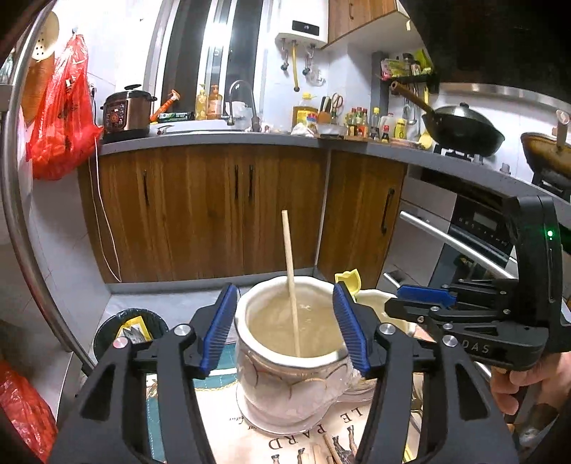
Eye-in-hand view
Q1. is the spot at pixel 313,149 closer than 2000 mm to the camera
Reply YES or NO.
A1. YES

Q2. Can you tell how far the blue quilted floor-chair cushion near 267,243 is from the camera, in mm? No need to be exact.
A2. No blue quilted floor-chair cushion in view, so I can't say.

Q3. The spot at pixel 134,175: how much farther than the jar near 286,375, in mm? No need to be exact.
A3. Approximately 643 mm.

